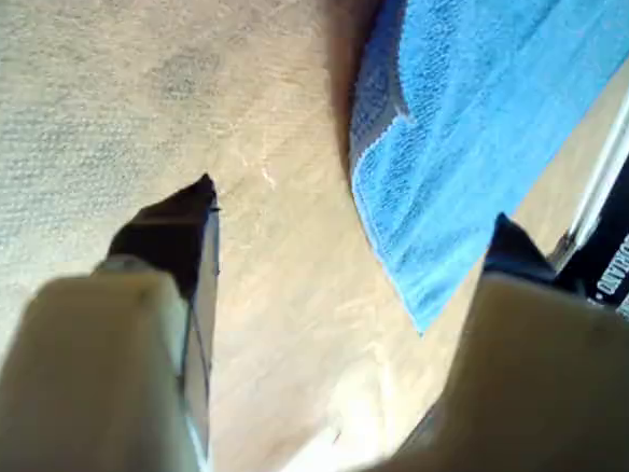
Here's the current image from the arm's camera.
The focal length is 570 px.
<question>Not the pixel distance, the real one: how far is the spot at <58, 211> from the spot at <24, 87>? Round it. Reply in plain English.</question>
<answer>A string stretched from the spot at <58, 211> to the spot at <24, 87> would measure 0.03 meters.</answer>
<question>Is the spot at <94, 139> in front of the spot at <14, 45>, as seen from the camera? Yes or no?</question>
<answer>No</answer>
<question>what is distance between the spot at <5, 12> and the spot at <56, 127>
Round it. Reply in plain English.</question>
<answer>The distance separating the spot at <5, 12> and the spot at <56, 127> is roughly 0.02 meters.</answer>
